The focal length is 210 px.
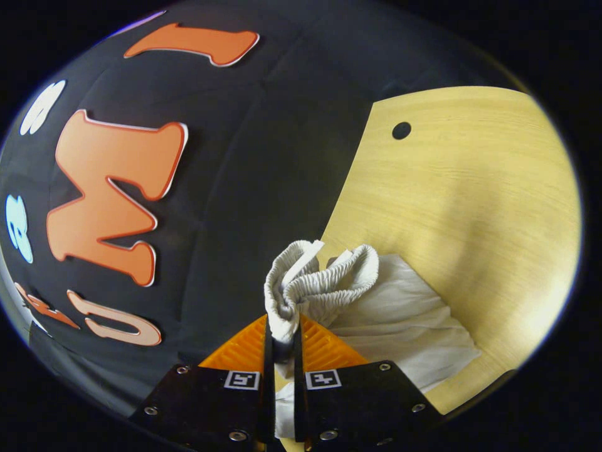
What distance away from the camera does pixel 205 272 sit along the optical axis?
1.332 feet

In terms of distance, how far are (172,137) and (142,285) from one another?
15.03 inches

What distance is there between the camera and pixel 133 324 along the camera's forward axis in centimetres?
35.6

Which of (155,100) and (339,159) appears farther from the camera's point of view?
(339,159)

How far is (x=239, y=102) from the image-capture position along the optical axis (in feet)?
0.99

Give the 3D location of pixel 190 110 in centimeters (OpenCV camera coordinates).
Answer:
(-19.1, -24.2, 26.6)

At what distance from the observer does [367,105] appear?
43.2 centimetres

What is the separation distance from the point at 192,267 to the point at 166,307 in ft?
0.57

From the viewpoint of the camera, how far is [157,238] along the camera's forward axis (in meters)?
0.33

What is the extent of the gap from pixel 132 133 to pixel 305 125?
0.35 m

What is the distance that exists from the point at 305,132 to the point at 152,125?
311 mm

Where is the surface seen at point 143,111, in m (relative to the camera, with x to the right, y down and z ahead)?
(-0.276, -0.245, 0.220)

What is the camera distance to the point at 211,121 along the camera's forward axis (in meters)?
0.29

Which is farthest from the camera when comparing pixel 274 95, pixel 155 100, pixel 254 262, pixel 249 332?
pixel 254 262

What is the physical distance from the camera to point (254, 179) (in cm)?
37.9

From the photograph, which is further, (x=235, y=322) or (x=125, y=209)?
(x=235, y=322)

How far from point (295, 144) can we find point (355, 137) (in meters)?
0.18

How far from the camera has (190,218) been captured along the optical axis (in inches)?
13.65

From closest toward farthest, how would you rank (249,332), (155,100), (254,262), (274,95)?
(249,332) < (155,100) < (274,95) < (254,262)

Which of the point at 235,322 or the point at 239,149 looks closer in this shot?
the point at 239,149

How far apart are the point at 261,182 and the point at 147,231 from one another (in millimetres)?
262

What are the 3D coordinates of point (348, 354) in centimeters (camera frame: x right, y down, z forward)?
(2.6, 7.0, 7.7)

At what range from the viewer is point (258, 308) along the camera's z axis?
522 millimetres
